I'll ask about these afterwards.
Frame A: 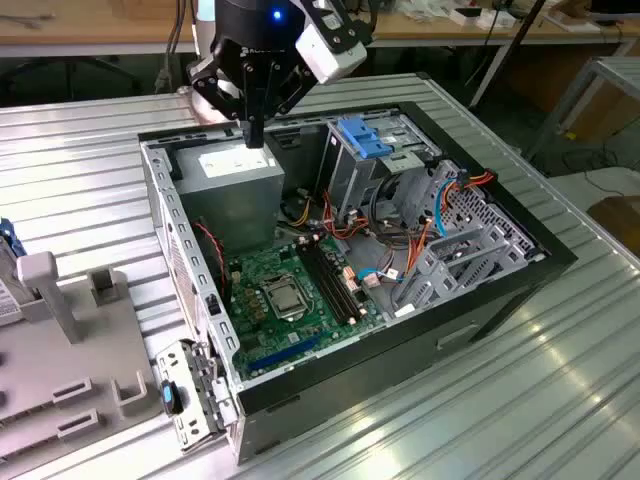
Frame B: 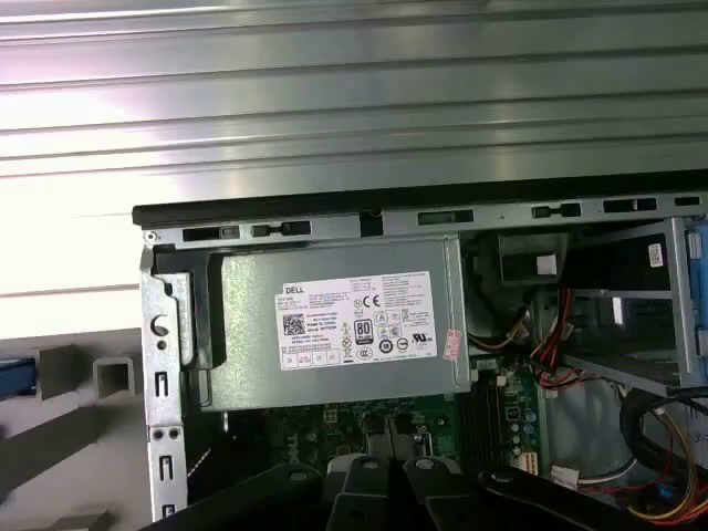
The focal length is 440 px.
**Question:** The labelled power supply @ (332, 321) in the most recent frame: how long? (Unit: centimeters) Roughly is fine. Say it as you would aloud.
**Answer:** twelve centimetres

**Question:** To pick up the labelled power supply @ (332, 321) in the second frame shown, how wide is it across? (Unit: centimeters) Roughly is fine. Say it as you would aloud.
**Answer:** eight centimetres

